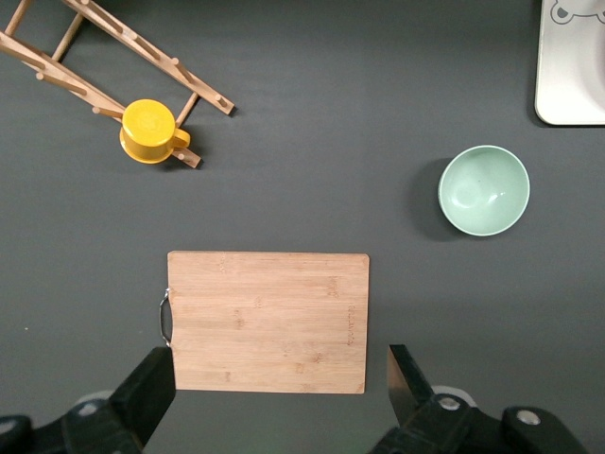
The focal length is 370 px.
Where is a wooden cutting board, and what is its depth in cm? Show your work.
Pixel: (269, 322)
Edge pixels: (173, 320), (365, 324)
Apparent size = √((365 - 173)² + (324 - 320)²) = 192 px
True size ≈ 32.5 cm
Depth = focal length × true size / apparent size = 370 × 32.5 / 192 = 62.6 cm
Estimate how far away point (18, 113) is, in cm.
59.8
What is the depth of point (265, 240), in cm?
61.2
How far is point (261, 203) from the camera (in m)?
0.61
